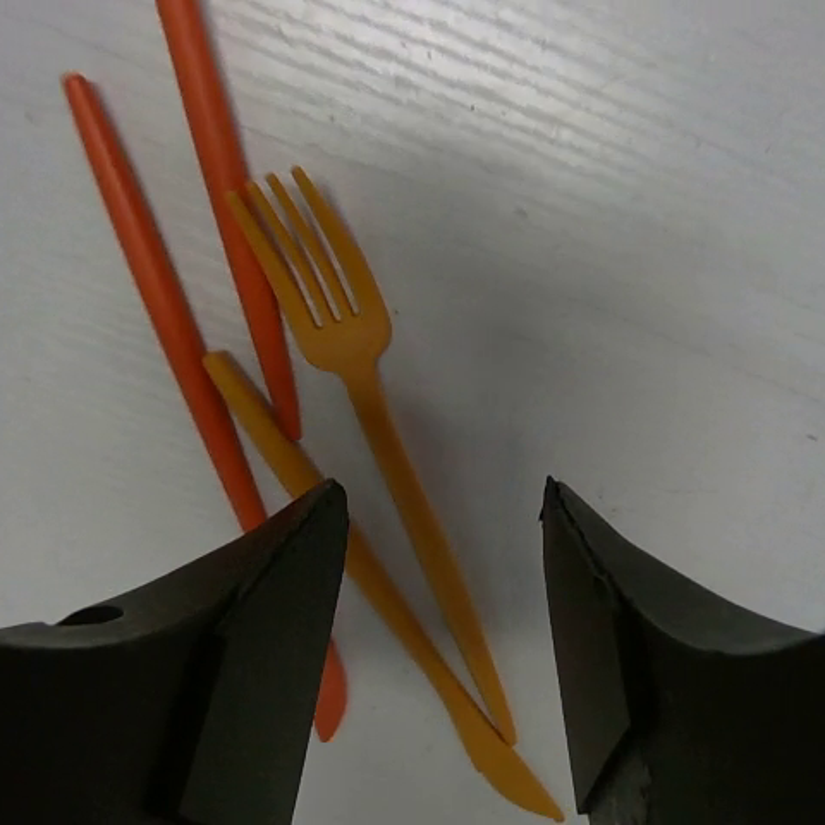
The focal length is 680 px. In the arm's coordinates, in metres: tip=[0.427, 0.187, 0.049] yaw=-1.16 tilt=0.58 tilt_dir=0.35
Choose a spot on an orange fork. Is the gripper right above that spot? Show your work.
Orange fork: pixel (334, 318)
Spot straight below the gripper: (443, 448)
Gap right in the picture ≈ -0.026 m
Gap up in the picture ≈ 0.035 m
Picture right, in the arm's axes = (cos(yaw), sin(yaw)) = (cos(-1.16), sin(-1.16)) = (0.399, -0.917)
Picture up, in the arm's axes = (-sin(yaw), cos(yaw)) = (0.917, 0.399)
Move = gap right × picture right + gap up × picture up = -0.026 × (0.399, -0.917) + 0.035 × (0.917, 0.399) = (0.022, 0.038) m
New position = tip + move = (0.427, 0.187) + (0.022, 0.038) = (0.449, 0.225) m
Length of the move = √(0.022² + 0.038²) = 0.044 m
Lined up (within 0.02 m)? 0.044 ≥ 0.02, so no
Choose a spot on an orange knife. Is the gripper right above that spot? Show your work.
Orange knife: pixel (384, 602)
Spot straight below the gripper: (443, 448)
Gap right in the picture ≈ -0.017 m
Gap up in the picture ≈ -0.047 m
Picture right, in the arm's axes = (cos(yaw), sin(yaw)) = (cos(-1.16), sin(-1.16)) = (0.399, -0.917)
Picture up, in the arm's axes = (-sin(yaw), cos(yaw)) = (0.917, 0.399)
Move = gap right × picture right + gap up × picture up = -0.017 × (0.399, -0.917) + (-0.047) × (0.917, 0.399) = (-0.050, -0.003) m
New position = tip + move = (0.427, 0.187) + (-0.050, -0.003) = (0.377, 0.184) m
Length of the move = √((-0.050)² + (-0.003)²) = 0.050 m
Lined up (within 0.02 m)? 0.050 ≥ 0.02, so no
